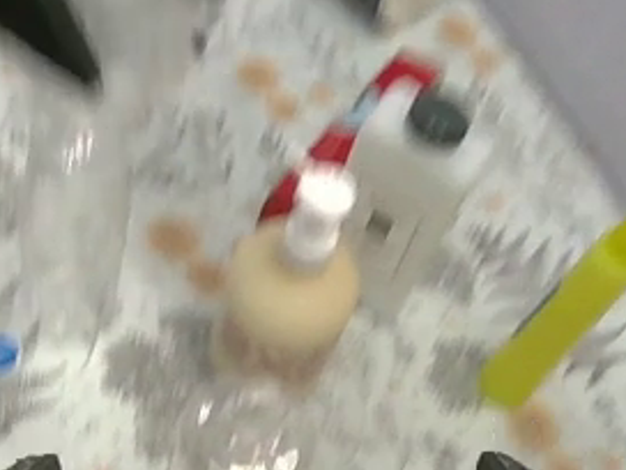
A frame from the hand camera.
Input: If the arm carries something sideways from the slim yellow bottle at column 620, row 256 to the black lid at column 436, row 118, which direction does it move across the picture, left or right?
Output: Left.
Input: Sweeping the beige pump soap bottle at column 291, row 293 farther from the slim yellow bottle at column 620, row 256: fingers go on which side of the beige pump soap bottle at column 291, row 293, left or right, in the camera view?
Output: Right.
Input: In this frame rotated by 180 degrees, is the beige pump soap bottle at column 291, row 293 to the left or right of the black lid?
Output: Right.
